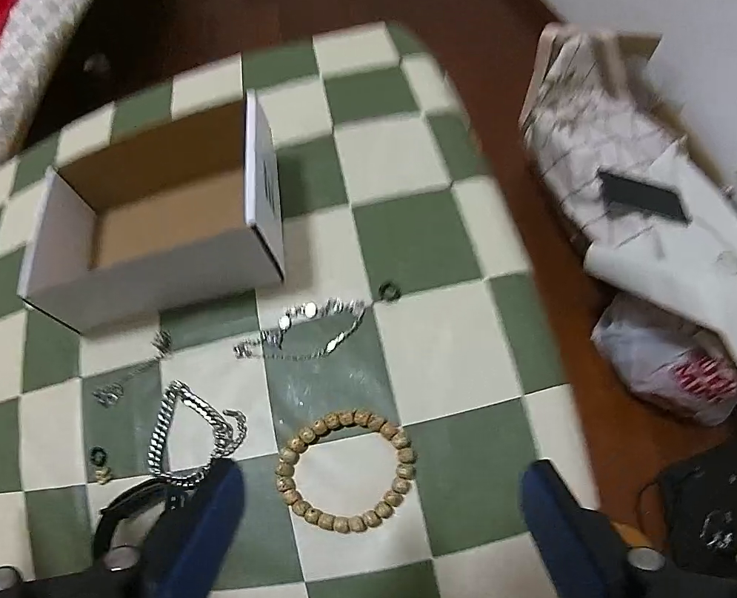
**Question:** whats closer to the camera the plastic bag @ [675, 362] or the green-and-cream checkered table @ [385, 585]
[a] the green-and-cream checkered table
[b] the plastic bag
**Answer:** [a]

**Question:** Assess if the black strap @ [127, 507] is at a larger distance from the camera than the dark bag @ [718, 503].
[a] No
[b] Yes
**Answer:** [a]

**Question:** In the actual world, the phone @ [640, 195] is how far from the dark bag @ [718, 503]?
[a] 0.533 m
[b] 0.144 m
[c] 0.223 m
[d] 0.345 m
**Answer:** [a]

